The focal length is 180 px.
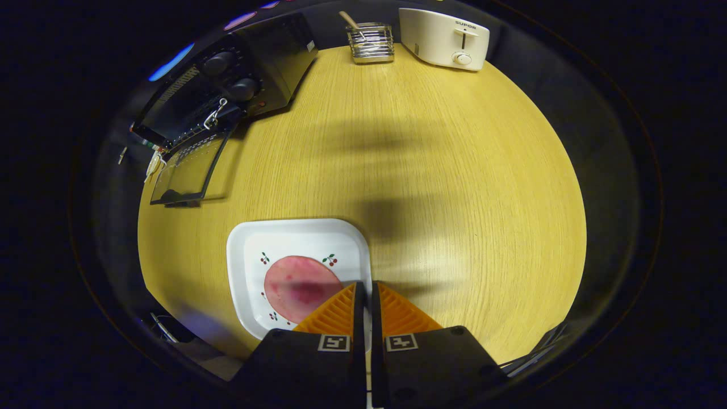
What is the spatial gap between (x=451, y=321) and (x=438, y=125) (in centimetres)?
26.0

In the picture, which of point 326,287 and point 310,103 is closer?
point 326,287

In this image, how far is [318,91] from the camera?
207mm

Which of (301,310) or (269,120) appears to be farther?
(269,120)

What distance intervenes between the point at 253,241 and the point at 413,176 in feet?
0.618

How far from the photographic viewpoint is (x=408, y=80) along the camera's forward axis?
210mm

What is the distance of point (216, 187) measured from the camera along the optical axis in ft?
0.611

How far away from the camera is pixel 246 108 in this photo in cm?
17.1

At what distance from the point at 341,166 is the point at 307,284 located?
14.0 cm

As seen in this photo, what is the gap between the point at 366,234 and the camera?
0.558 feet

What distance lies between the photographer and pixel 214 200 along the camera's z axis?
0.602 ft

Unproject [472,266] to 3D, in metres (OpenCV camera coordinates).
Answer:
(0.105, 0.069, 0.156)

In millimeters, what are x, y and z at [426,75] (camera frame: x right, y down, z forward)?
(96, -253, 213)

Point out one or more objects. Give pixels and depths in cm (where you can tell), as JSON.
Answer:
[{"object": "black toaster oven", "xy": [227, 84]}, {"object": "white pop-up toaster", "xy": [446, 40]}, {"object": "wire holder", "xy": [370, 42]}, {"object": "wooden table", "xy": [443, 187], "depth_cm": 17.7}, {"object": "white square plate", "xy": [250, 250], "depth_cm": 16.5}]

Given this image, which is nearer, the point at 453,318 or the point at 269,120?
the point at 453,318

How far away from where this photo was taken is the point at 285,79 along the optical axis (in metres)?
0.159

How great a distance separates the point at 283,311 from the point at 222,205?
0.168 meters

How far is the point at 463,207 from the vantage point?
0.561 ft
